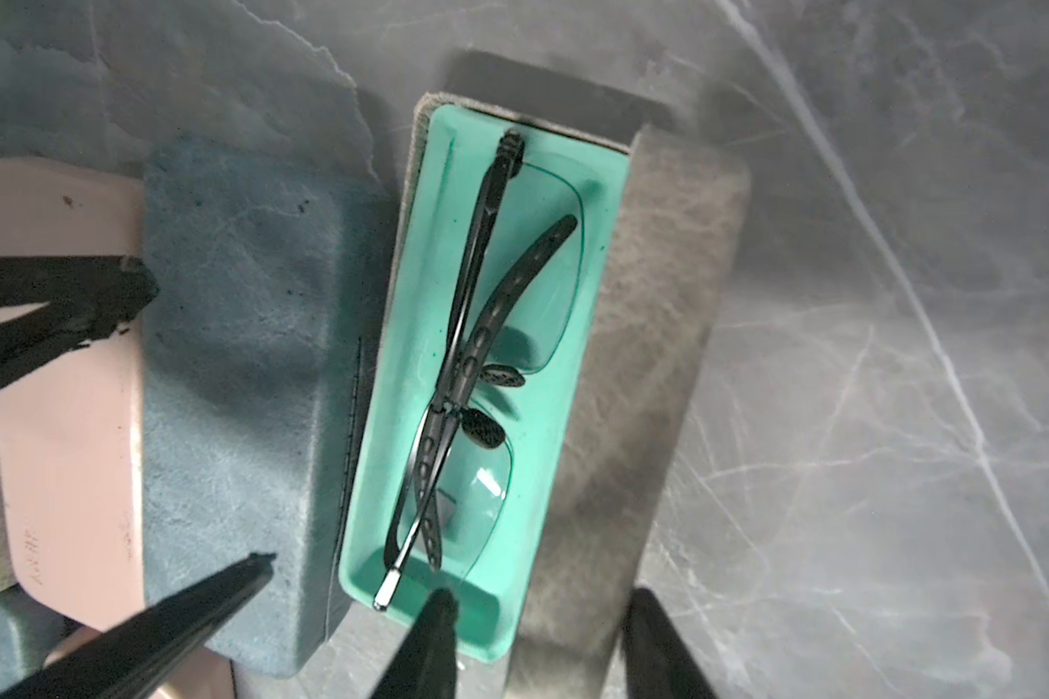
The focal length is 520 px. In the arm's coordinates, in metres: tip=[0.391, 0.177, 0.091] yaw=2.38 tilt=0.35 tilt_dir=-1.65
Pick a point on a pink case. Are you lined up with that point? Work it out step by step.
Pink case: at (44, 207)
Spot straight below the gripper: (519, 621)
Offset right in the image ≈ -0.165 m
Offset up in the image ≈ 0.070 m
Image right, in the arm's axes = (cos(yaw), sin(yaw)) = (cos(2.38), sin(2.38)) = (-0.724, 0.690)
Image up, in the arm's axes = (-sin(yaw), cos(yaw)) = (-0.690, -0.724)
Move = offset right * image right + offset up * image up = -0.165 * (-0.724, 0.690) + 0.070 * (-0.690, -0.724) = (0.071, -0.165) m
Goal = tip + move = (0.391, 0.177) + (0.071, -0.165) = (0.462, 0.012) m
Length of the move = sqrt(0.071^2 + (-0.165)^2) = 0.180 m
Lined up (within 0.02 m)? 0.180 >= 0.02, so no
